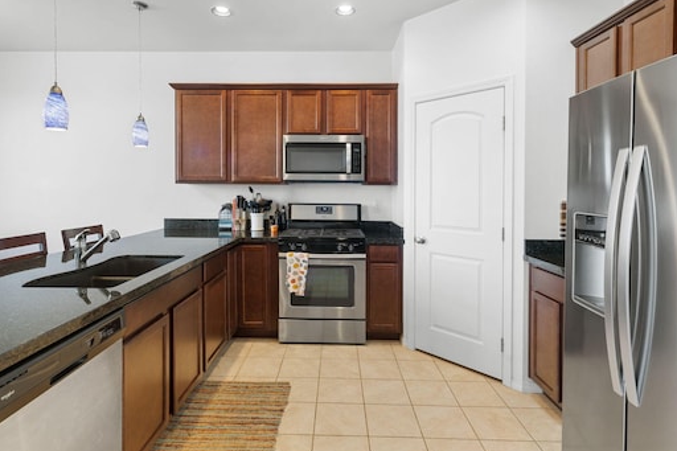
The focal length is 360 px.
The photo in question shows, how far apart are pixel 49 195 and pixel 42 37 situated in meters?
1.57

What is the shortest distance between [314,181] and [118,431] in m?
2.42

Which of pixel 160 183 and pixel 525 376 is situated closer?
pixel 525 376

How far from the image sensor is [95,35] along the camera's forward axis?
318 cm

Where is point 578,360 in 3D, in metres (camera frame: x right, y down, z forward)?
(1.00, 0.56, 1.64)

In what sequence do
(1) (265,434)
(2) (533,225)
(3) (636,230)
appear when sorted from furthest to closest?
(2) (533,225)
(1) (265,434)
(3) (636,230)

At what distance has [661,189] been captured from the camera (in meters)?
1.17

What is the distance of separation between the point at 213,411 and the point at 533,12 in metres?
3.23

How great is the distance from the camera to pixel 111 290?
1.40m

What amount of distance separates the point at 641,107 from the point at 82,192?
447cm

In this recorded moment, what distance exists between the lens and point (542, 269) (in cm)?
231

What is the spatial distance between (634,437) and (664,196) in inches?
32.0

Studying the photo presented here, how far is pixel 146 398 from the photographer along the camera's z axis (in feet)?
5.33

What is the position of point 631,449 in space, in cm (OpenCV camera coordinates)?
(98, 75, 135)

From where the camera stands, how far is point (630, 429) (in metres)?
1.35

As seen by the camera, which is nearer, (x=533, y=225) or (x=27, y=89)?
(x=533, y=225)

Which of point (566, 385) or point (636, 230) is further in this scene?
point (566, 385)

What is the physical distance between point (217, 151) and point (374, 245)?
68.7 inches

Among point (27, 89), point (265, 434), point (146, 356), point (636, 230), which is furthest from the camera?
point (27, 89)

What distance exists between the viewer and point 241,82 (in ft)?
11.8

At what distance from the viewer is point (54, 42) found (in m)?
3.34

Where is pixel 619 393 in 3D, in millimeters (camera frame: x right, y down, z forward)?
(958, 571, 1358)

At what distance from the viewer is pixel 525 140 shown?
2.45 meters
